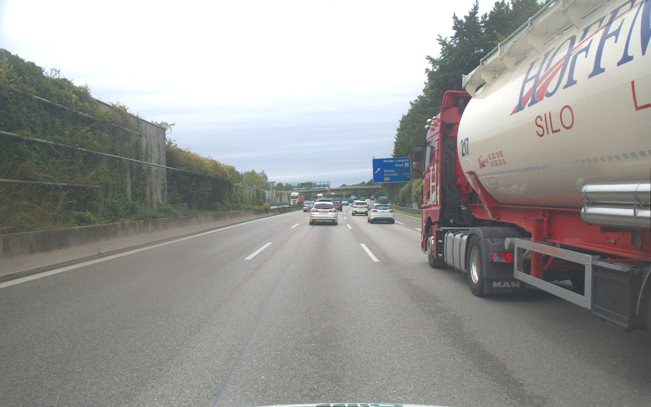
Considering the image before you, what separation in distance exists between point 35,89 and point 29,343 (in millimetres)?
9446

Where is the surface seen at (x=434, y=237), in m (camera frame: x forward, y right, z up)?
(13.23, 2.50, -0.86)

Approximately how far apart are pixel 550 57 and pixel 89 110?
46.3 feet

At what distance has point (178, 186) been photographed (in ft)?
87.8

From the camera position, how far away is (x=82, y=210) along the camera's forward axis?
16215 millimetres

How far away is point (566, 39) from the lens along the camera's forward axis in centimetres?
673

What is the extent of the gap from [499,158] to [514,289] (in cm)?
190

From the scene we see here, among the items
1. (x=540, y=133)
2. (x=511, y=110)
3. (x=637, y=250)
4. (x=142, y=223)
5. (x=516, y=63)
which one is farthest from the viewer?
(x=142, y=223)

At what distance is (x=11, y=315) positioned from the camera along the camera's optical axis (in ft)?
23.8

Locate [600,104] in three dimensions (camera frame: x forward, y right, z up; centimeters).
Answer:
(511, 252, 85)

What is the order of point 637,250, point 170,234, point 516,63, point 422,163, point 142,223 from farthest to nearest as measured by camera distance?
point 170,234
point 142,223
point 422,163
point 516,63
point 637,250

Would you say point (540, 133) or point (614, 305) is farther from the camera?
point (540, 133)

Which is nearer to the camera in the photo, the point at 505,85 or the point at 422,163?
the point at 505,85

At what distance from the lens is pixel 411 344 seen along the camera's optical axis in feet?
19.4

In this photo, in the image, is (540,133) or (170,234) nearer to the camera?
(540,133)

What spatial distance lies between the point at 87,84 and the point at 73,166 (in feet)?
9.14

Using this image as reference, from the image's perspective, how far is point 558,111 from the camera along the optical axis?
19.6 feet

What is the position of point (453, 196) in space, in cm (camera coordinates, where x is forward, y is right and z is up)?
(1108, 249, 7)

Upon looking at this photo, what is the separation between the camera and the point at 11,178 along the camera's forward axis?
1259cm

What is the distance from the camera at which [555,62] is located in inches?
246

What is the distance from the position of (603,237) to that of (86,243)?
12.6 meters

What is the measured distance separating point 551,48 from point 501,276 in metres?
3.11

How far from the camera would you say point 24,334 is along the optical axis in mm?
6181
